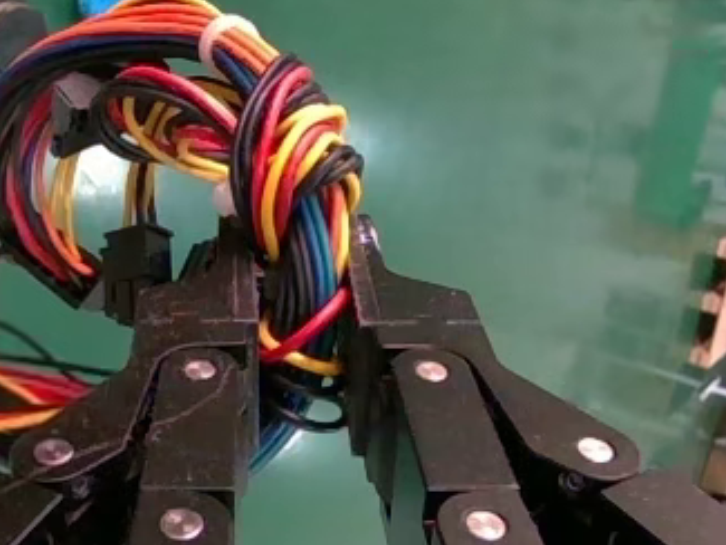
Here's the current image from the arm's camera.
Estimate depth: the spot at 606,530.
3.9 inches.
From where this photo was taken, how far away is the spot at 97,416?
4.1 inches.
Which is closer to the camera if you compare the spot at 298,175 and the spot at 555,429?
The spot at 555,429.
The spot at 103,481 — depth?
3.8 inches.
Depth to the spot at 693,530, please.
3.7 inches.
Depth to the spot at 217,427, please.
3.9 inches.
